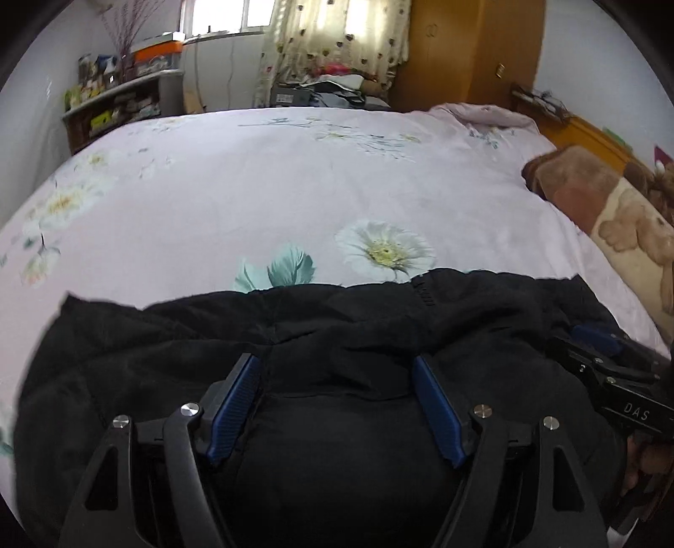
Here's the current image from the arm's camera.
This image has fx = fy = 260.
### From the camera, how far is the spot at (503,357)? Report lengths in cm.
12.5 centimeters

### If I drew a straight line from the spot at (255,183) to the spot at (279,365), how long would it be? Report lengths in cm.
29.1 centimeters

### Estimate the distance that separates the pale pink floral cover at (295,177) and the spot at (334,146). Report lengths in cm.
18.6 centimeters

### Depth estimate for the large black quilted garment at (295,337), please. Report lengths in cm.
13.9 centimeters

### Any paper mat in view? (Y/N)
N

